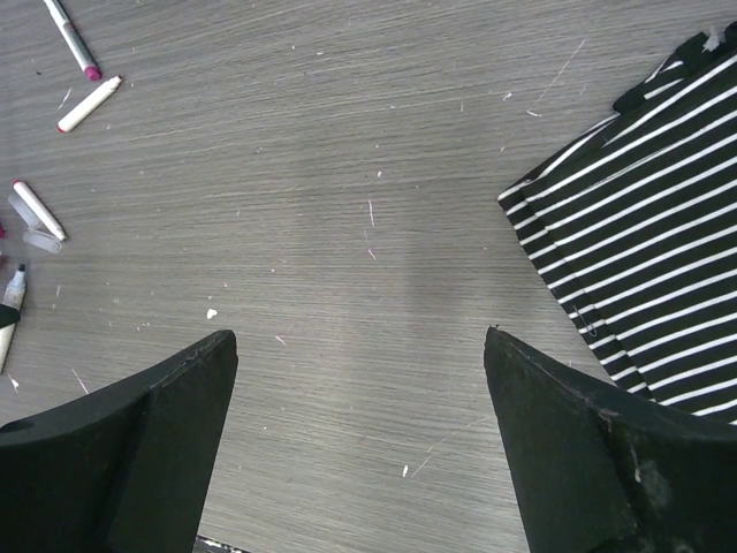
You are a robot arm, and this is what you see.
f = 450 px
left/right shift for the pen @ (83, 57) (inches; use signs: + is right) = -9.0
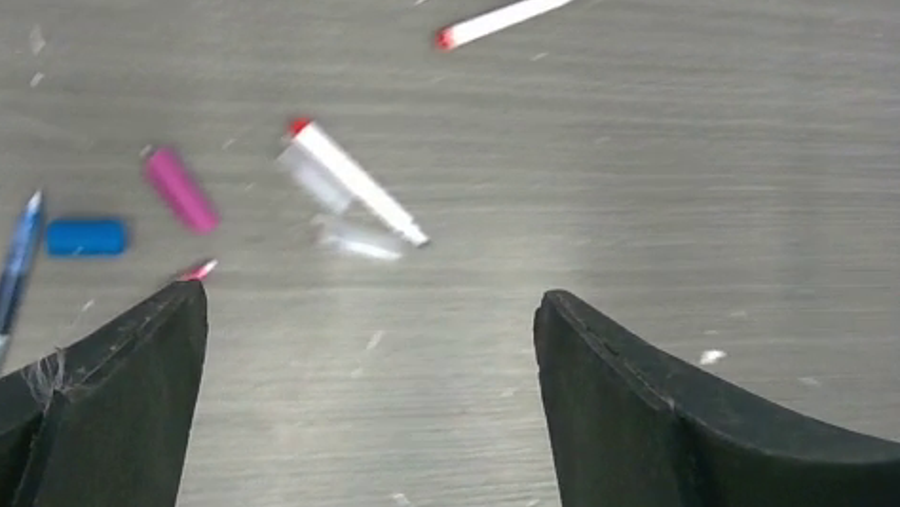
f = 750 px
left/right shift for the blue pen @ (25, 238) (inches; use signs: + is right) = -5.9
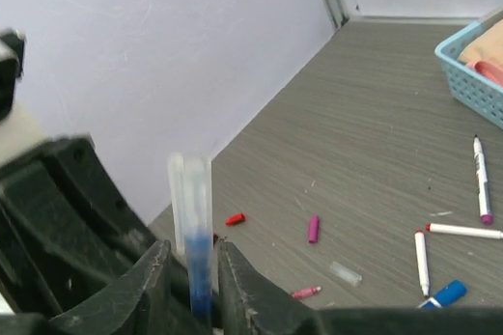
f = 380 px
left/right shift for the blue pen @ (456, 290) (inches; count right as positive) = 10.7
